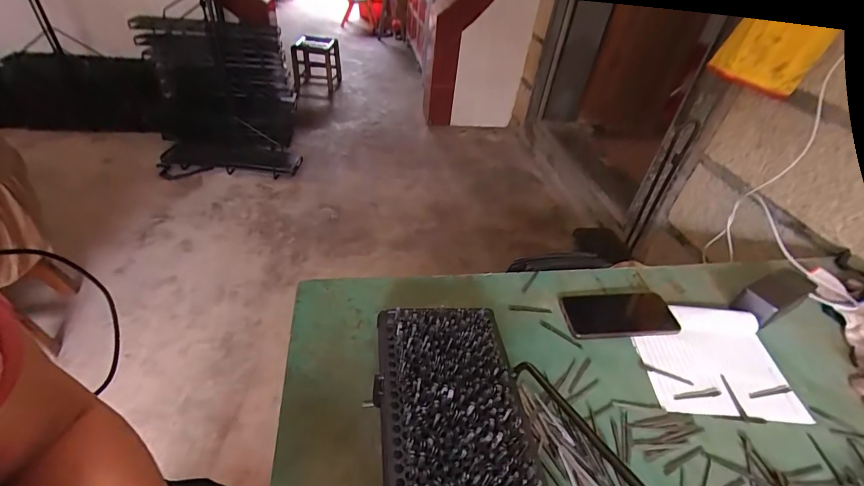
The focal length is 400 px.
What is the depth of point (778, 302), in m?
0.614
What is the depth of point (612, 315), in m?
0.598
